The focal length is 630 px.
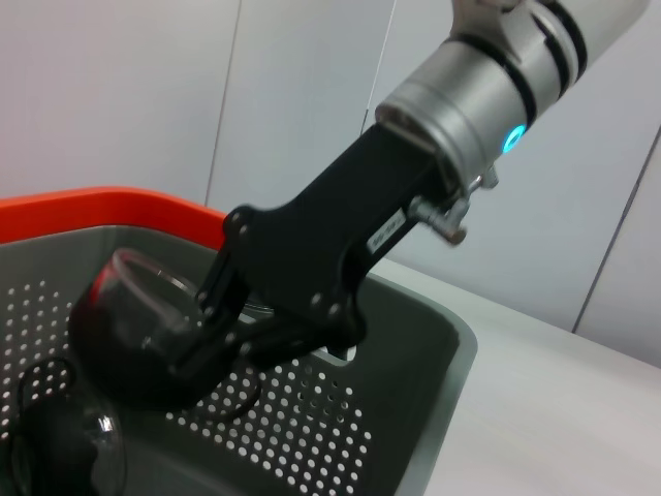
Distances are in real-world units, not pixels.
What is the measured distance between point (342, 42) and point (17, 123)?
47.4 centimetres

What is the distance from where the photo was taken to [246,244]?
10.96 inches

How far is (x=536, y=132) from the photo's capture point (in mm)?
862

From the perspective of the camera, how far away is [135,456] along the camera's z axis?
1.495ft

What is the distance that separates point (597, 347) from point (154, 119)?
656 mm

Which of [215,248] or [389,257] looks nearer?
[215,248]

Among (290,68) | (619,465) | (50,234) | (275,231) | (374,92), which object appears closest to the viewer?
(275,231)

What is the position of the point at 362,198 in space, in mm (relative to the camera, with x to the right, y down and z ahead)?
(17, -23, 274)

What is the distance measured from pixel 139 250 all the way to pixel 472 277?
2.088 ft

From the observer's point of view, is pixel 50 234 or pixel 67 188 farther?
pixel 67 188

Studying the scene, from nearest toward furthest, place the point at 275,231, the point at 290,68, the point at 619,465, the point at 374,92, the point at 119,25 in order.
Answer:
the point at 275,231, the point at 119,25, the point at 619,465, the point at 290,68, the point at 374,92

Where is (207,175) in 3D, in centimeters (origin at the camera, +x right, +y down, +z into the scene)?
(-11.7, -7.7, 62.9)

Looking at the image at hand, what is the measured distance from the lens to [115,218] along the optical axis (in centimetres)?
40.9

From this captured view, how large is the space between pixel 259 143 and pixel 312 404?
0.371m

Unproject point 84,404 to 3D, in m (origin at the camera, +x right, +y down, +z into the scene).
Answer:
(-0.146, 0.093, 0.388)

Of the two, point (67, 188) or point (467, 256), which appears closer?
point (67, 188)

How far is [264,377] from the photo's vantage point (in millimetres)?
419

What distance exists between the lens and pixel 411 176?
27.3 cm

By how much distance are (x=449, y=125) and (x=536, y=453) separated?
0.424 m

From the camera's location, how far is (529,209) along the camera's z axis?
0.893 m

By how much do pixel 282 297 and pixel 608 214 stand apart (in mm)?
713

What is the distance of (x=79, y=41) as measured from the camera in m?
0.428

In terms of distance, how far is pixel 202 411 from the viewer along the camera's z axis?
17.51 inches
